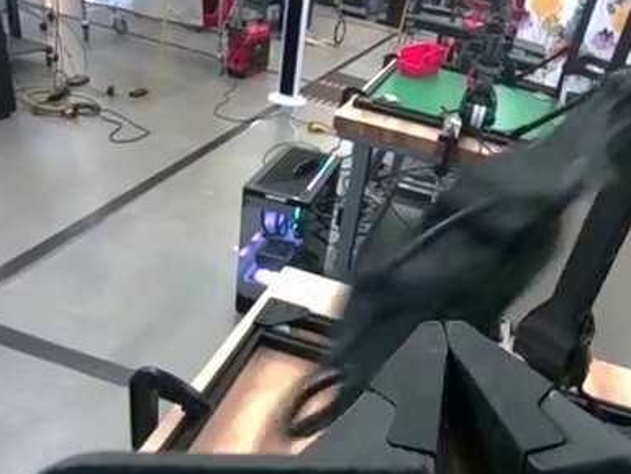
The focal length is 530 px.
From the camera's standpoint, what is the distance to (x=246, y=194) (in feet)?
6.057

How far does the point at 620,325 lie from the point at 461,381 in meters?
2.626

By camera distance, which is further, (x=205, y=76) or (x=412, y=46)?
(x=205, y=76)

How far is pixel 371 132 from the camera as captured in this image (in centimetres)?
161.0

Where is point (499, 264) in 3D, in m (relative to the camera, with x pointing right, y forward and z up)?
(0.111, 0.308, -0.017)

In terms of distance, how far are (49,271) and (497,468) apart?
7.756 ft

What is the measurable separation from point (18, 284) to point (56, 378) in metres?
0.527

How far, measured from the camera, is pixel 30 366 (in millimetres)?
1779

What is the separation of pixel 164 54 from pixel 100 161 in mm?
2174

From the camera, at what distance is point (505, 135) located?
161.1 cm

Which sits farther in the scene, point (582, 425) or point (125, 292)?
point (125, 292)

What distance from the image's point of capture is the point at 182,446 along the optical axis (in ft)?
1.847

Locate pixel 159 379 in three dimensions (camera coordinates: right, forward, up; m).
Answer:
(-0.163, 0.595, -0.153)

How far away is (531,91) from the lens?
222.8 cm

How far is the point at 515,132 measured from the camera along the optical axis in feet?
5.310

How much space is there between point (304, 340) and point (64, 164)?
8.584ft

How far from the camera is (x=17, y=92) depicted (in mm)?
3679

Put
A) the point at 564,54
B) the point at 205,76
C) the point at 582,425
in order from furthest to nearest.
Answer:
the point at 205,76 > the point at 564,54 > the point at 582,425

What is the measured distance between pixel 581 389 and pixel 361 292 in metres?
0.540

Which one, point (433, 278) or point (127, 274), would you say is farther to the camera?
point (127, 274)

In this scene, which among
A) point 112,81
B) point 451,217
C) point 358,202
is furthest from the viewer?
point 112,81

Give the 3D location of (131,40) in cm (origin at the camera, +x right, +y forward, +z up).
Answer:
(-159.7, 507.5, 174.4)

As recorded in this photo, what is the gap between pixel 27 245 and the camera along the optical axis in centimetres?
232.8
